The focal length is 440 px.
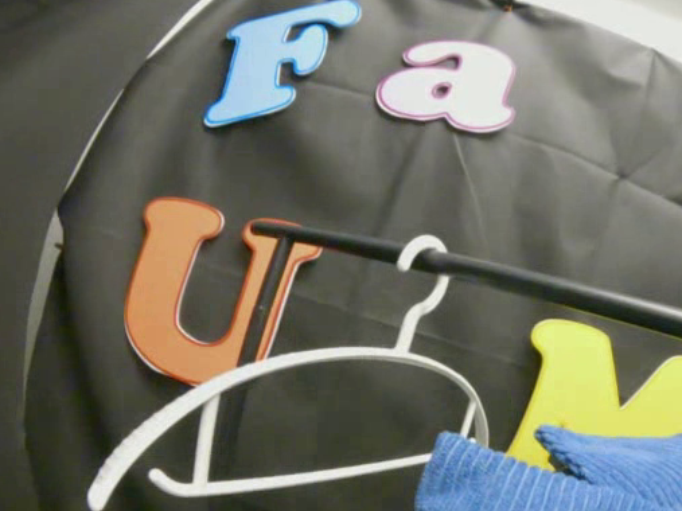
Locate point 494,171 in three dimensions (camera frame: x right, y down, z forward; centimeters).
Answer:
(20.5, -14.1, 56.9)

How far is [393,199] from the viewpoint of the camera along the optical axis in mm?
586

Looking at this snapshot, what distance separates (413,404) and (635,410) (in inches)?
12.60

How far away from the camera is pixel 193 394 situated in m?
0.17

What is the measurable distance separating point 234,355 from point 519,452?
415 millimetres

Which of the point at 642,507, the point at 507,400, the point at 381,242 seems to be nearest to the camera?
the point at 642,507

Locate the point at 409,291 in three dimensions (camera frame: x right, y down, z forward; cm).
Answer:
(8.9, 5.2, 55.1)

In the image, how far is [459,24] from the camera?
25.00 inches

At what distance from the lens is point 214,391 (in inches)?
6.83

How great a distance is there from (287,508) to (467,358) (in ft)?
1.20

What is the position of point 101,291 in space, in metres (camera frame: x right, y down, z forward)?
(-0.392, 0.038, 0.617)

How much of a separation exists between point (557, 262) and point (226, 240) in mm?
465

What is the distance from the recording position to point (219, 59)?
668 mm

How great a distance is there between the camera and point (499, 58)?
603 millimetres

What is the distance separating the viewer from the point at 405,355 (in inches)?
10.24

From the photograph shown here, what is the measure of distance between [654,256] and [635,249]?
0.111 feet

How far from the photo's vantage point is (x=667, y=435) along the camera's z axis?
1.428ft

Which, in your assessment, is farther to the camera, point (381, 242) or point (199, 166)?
point (199, 166)

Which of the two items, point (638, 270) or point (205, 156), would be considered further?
point (205, 156)

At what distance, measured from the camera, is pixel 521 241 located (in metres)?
0.54

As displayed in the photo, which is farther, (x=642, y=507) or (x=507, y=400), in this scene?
(x=507, y=400)

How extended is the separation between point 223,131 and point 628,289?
66.4cm

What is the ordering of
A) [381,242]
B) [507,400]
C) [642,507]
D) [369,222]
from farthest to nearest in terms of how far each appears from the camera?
[369,222]
[507,400]
[381,242]
[642,507]
